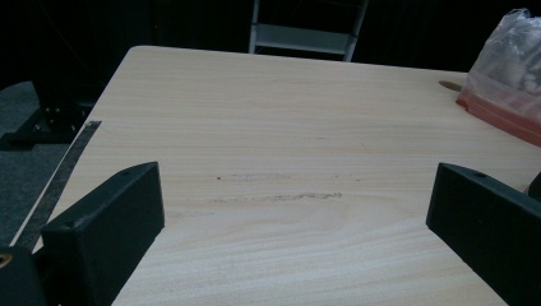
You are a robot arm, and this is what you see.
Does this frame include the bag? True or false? True
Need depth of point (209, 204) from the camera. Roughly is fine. ~21 centimetres
